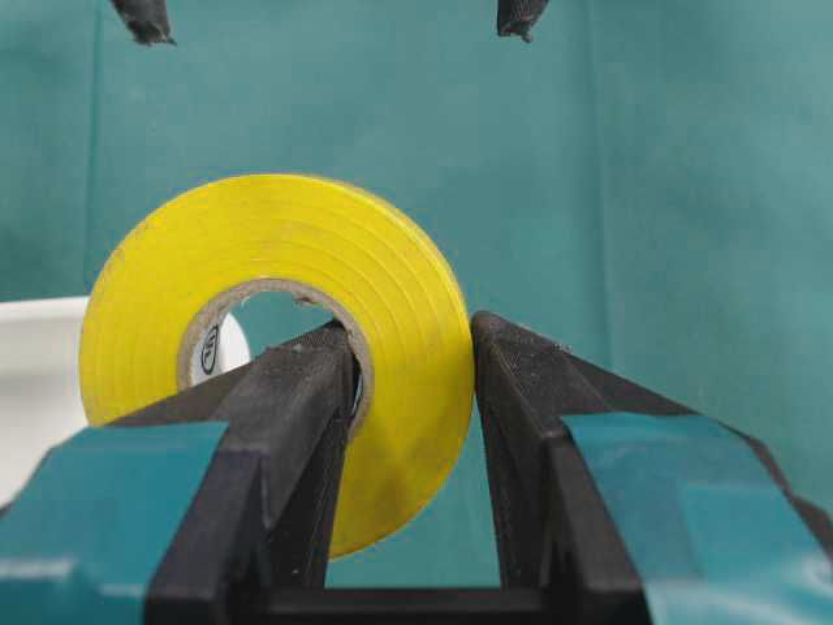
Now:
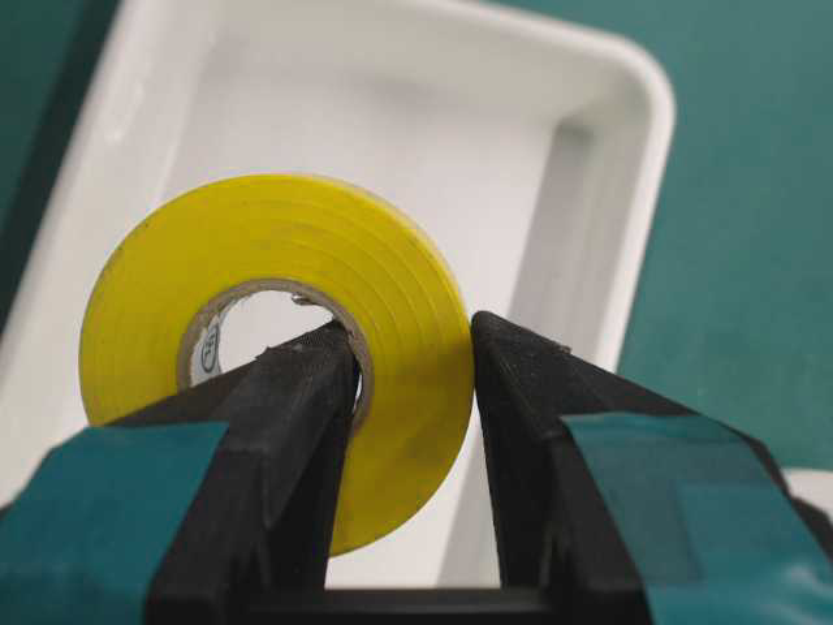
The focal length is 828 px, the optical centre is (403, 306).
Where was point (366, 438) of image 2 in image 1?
moved
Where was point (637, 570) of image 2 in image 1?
on the gripper
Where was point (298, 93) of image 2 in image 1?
out of view
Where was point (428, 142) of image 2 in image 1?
[68, 420]
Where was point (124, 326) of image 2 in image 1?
moved
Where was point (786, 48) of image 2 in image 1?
hidden
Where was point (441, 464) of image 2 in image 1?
moved
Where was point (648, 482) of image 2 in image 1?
on the gripper
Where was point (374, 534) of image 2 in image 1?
moved
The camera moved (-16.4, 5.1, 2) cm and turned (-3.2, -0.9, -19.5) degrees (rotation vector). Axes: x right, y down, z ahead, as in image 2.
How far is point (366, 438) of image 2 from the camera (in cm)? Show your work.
Same point in image 1: it moved, so can't triangulate
Estimated depth ≈ 15.3 cm
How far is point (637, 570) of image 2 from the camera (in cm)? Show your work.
Same point in image 1: it moves with the camera, so can't triangulate
Estimated depth ≈ 7.3 cm
